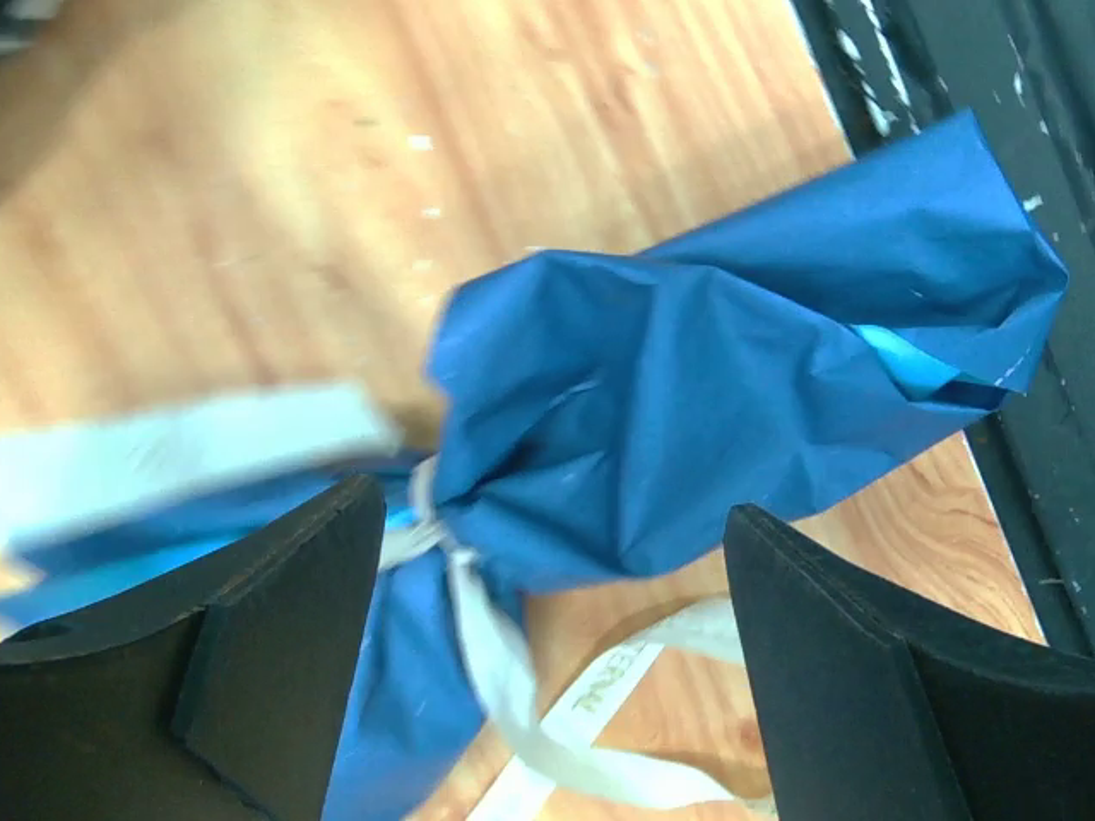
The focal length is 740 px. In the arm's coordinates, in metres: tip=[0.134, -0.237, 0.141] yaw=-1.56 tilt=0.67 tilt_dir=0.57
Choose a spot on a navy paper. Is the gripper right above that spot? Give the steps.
Navy paper: at (669, 380)
Where the gripper would land: (643, 413)
Offset right in the image ~ 0.007 m
Offset up in the image ~ 0.010 m
Image right, in the arm's axes = (cos(yaw), sin(yaw)) = (cos(-1.56), sin(-1.56)) = (0.011, -1.000)
Image up, in the arm's axes = (-sin(yaw), cos(yaw)) = (1.000, 0.011)
Move = offset right * image right + offset up * image up = 0.007 * (0.011, -1.000) + 0.010 * (1.000, 0.011) = (0.010, -0.007) m
Target = tip + move = (0.134, -0.237) + (0.010, -0.007) = (0.144, -0.244) m
Distance to move = sqrt(0.010**2 + (-0.007)**2) = 0.012 m
Lined up (within 0.02 m)? 0.012 < 0.02, so yes
